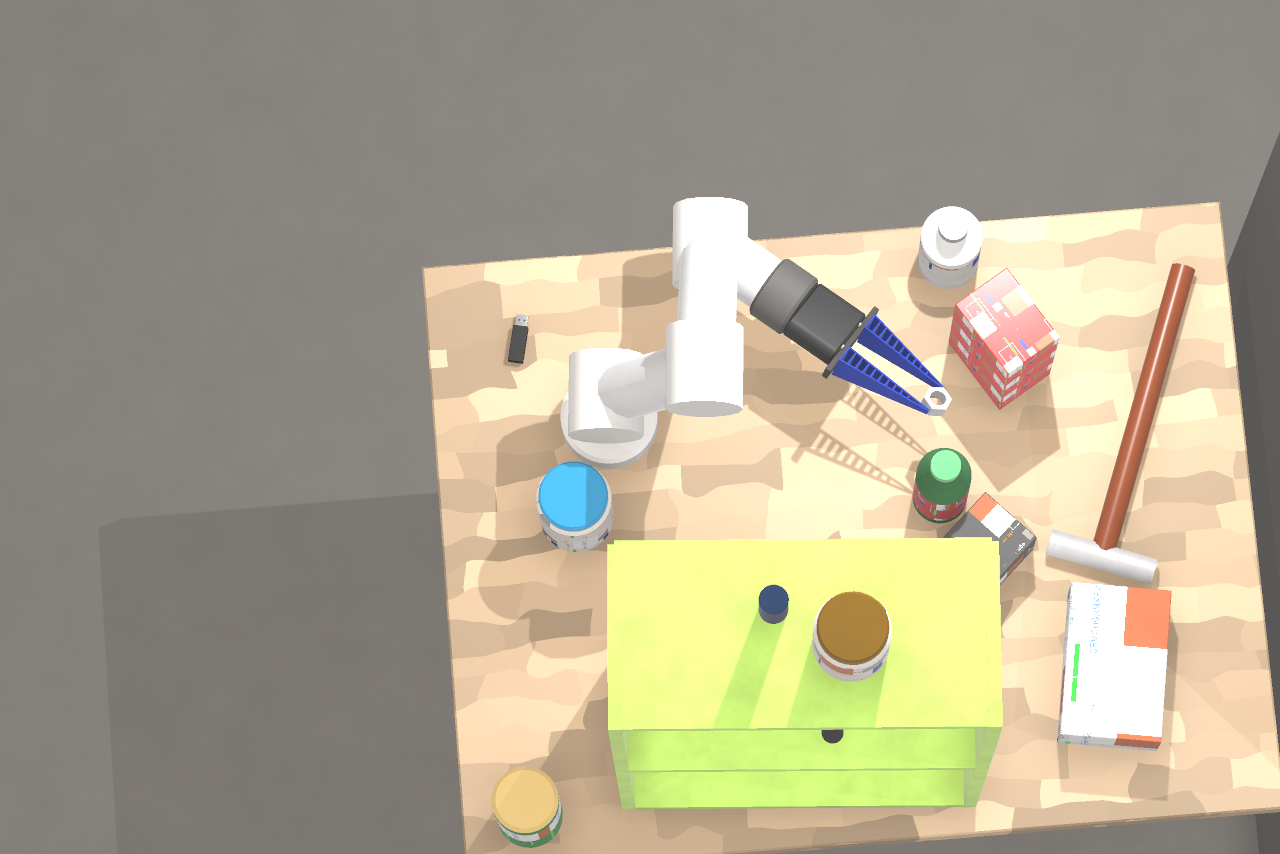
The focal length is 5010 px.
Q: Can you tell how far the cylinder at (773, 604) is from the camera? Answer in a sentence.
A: The z-distance from the camera to the cylinder at (773, 604) is 14.7 ft.
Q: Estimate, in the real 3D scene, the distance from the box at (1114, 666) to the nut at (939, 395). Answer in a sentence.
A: Measured in 3D, the distance from the box at (1114, 666) to the nut at (939, 395) is 1.1 ft.
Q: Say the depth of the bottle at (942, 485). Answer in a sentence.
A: From the lens, the bottle at (942, 485) is about 16.3 ft away.
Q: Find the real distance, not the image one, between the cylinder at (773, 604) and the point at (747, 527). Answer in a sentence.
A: The cylinder at (773, 604) and the point at (747, 527) are 2.0 ft apart.
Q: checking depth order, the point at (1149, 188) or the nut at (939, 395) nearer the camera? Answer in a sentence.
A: Of the point at (1149, 188) and the nut at (939, 395), the shallower in depth is the nut at (939, 395).
